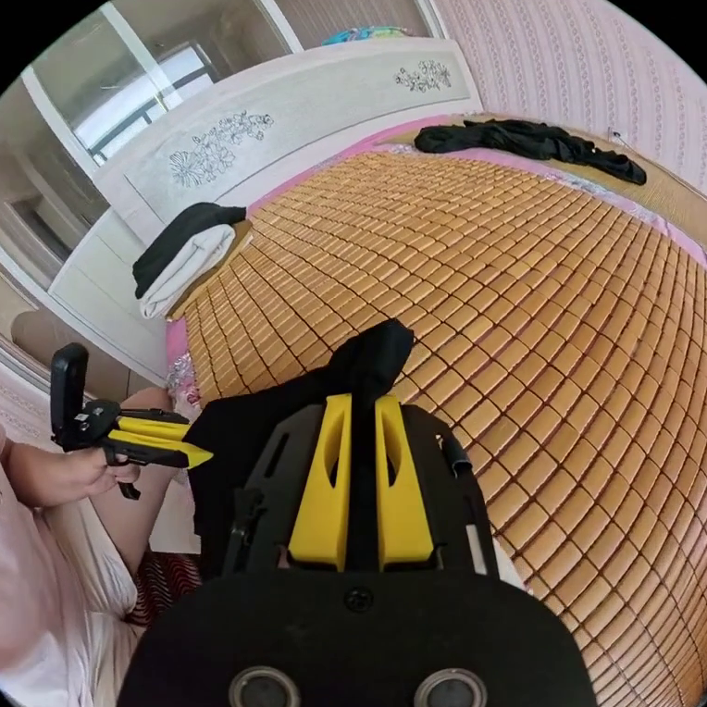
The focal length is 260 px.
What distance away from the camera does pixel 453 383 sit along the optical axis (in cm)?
23.3

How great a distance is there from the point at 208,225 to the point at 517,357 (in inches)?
25.93

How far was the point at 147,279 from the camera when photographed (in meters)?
0.518

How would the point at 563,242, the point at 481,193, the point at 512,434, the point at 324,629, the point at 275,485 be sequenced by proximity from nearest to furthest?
the point at 324,629 → the point at 275,485 → the point at 512,434 → the point at 563,242 → the point at 481,193

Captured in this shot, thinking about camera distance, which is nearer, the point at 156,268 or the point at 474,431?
the point at 474,431

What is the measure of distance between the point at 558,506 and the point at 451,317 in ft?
0.699

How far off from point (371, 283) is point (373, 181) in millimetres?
442

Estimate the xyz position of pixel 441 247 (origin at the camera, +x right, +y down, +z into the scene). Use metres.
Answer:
(0.127, -0.158, 0.358)

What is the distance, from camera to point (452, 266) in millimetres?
328

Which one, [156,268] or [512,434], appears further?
[156,268]

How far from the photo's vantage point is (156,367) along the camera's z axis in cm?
112.9

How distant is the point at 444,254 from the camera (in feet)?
1.138

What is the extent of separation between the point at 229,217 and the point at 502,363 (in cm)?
63.7

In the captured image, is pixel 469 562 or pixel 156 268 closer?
pixel 469 562

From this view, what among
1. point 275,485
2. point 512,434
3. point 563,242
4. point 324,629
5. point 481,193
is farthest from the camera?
point 481,193

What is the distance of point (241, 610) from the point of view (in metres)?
0.033

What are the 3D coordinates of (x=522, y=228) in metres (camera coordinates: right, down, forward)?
(0.258, -0.205, 0.337)

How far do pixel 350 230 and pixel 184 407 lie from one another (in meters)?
0.420

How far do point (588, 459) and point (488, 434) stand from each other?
0.308 ft

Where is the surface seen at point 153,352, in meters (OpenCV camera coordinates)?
(-0.989, -0.044, 1.077)

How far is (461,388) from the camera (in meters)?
0.229

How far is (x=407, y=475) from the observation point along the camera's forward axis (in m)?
0.073

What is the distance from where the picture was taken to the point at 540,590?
0.348 ft
